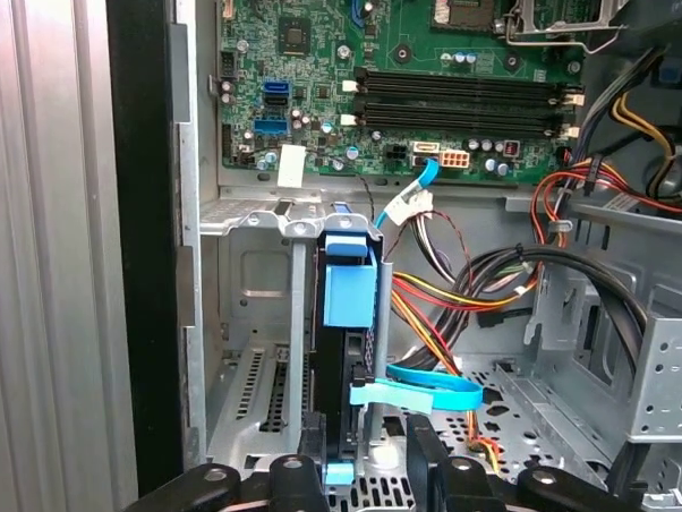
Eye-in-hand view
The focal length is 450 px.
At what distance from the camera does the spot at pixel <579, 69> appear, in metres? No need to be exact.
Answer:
0.30 metres.
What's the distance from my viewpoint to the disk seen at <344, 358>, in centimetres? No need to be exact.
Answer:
20 centimetres.
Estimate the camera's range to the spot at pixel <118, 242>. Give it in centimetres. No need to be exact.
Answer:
33 centimetres.
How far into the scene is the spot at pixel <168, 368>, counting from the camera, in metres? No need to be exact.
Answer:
0.17 metres.
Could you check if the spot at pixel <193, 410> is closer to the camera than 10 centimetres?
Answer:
No.
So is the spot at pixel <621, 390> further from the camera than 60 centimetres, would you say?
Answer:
No.
